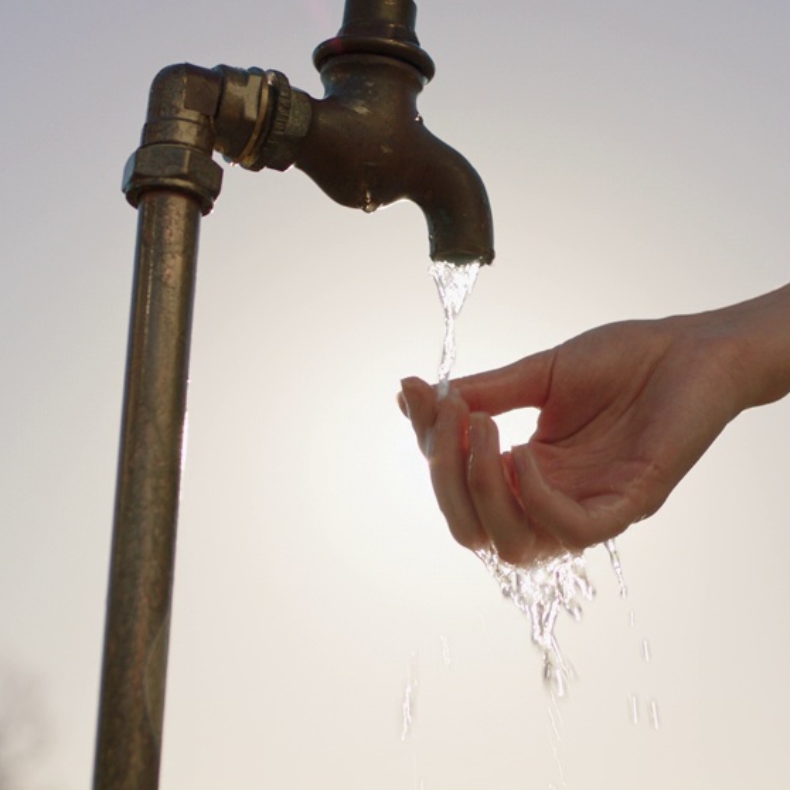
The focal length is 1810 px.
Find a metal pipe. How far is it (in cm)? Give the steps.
Location: (153, 419)
Opposite edges: (121, 789), (180, 65)
Span in pixels = sqrt((180 - 121)^2 + (789 - 65)^2) = 726 px
Real span ≈ 23.9 cm
Distance = focal length * real span / span in pixels = 1810 * 23.9 / 726 = 59.6 cm
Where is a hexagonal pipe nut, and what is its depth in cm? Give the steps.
Location: (173, 172)
Opposite edges: (126, 166), (220, 177)
Span in pixels = sqrt((220 - 126)^2 + (177 - 166)^2) = 95 px
Real span ≈ 3.3 cm
Distance = focal length * real span / span in pixels = 1810 * 3.3 / 95 = 62.9 cm
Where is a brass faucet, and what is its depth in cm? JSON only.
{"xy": [354, 105], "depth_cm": 70.2}
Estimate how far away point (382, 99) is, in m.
0.709
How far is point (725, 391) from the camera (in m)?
0.559
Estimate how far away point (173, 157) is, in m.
0.630
